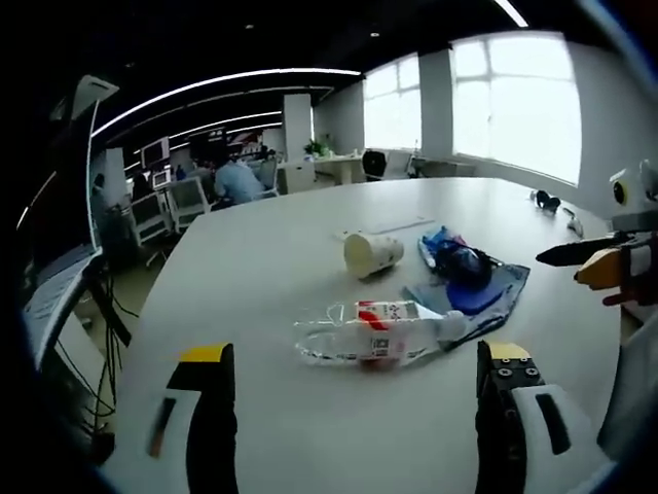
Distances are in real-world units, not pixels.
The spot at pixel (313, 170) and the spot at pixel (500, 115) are 276 centimetres apart.
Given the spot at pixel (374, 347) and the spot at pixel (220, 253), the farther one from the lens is the spot at pixel (220, 253).
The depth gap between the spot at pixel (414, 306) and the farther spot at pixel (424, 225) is 33 centimetres.
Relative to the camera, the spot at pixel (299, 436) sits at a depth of 13 centimetres.
